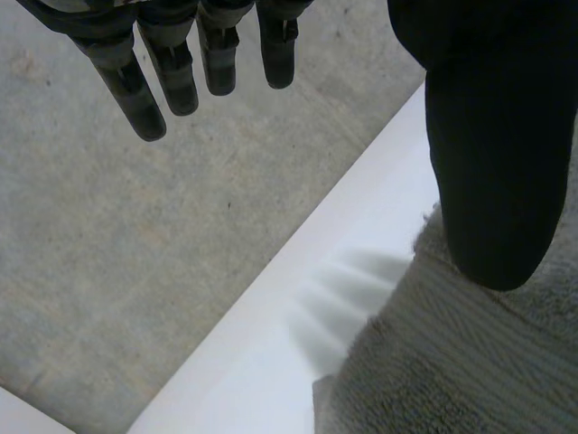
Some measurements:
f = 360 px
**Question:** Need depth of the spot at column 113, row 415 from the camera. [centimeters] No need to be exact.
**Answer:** Around 48 cm.

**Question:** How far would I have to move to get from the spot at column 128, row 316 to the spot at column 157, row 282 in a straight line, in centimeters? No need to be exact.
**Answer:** Roughly 6 cm in a straight line.

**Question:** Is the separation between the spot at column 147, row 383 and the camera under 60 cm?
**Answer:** yes

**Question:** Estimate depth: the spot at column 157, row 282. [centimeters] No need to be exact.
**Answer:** 49 cm or so.

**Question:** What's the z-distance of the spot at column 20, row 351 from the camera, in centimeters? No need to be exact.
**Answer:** Roughly 45 cm.

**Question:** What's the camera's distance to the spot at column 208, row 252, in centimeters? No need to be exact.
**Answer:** That's 50 cm.

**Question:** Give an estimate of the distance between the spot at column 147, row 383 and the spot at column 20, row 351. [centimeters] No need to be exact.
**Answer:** Somewhere around 16 cm.

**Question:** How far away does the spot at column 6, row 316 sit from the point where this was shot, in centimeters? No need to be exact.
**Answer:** Maybe 44 cm.

